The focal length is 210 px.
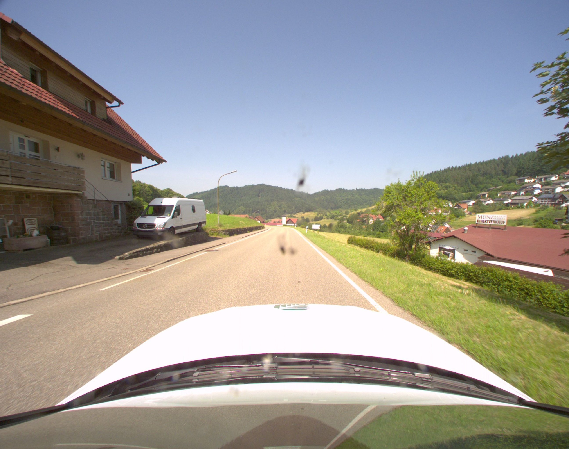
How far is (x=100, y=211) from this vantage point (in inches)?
455

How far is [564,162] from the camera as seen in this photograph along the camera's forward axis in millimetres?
3783

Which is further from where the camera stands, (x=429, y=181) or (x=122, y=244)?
(x=429, y=181)

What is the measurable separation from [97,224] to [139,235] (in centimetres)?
206

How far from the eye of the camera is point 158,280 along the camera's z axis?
19.6 feet

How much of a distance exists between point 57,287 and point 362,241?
113 ft

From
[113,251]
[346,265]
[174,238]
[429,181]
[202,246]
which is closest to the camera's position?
[346,265]

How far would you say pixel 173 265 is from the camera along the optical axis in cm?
814

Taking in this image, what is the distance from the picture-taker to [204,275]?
6.30m

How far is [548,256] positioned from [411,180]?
18.9 m

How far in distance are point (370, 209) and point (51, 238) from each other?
21.2 meters

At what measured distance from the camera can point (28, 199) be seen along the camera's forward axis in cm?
890

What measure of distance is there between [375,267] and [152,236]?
11957mm

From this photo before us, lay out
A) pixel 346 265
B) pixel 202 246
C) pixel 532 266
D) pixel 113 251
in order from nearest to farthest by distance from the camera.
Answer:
pixel 346 265 → pixel 113 251 → pixel 202 246 → pixel 532 266

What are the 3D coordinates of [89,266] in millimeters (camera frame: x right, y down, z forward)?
(-6753, 1464, 7216)

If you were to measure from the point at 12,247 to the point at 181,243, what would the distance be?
21.4 ft

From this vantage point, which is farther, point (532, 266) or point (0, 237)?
point (532, 266)

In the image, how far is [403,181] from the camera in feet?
61.5

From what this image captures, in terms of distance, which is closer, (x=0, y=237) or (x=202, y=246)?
(x=0, y=237)

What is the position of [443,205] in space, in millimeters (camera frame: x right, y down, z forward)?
(13327, -1462, 18282)

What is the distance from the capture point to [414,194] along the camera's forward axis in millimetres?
18556

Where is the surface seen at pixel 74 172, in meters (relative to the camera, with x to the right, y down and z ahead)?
(-9.68, -2.28, 9.60)

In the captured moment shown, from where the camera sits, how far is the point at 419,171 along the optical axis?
60.9 ft
